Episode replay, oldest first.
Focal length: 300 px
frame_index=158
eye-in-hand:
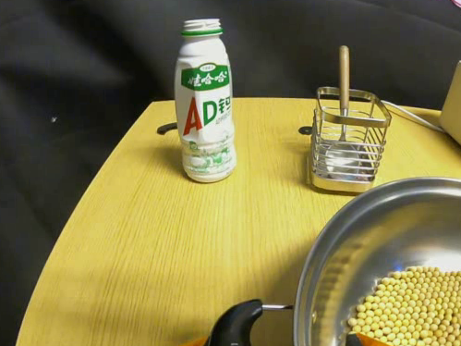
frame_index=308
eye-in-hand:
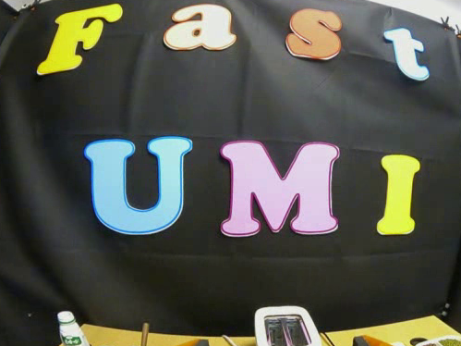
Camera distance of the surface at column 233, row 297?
0.871 meters
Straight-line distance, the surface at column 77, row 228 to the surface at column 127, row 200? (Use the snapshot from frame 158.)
0.066 meters
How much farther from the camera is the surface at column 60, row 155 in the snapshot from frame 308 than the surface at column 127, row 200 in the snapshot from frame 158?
0.527 meters
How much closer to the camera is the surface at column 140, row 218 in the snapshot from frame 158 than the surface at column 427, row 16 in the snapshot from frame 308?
0.647 meters
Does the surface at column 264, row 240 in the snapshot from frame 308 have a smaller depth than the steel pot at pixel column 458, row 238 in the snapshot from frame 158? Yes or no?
No
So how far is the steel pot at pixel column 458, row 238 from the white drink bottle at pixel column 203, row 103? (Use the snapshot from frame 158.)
0.272 meters
